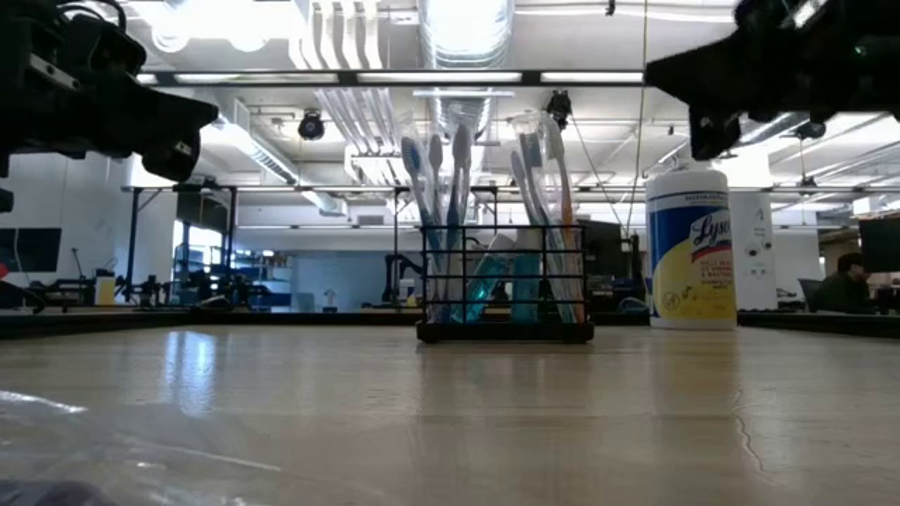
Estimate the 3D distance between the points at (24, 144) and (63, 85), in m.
0.097
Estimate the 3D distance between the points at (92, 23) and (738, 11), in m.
0.542
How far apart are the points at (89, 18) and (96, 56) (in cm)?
3.3
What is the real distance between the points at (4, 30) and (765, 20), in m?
0.549
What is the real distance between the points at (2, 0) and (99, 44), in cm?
9.5
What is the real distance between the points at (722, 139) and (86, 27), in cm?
54.6
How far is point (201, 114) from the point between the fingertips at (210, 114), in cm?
0.7
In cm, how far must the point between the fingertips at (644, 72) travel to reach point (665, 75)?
1.7
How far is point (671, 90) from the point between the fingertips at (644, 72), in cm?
2.5
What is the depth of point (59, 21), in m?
0.417
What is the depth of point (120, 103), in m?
0.372
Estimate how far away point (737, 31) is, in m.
0.330
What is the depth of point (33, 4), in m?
0.399
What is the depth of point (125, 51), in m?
0.409
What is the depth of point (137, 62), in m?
0.423
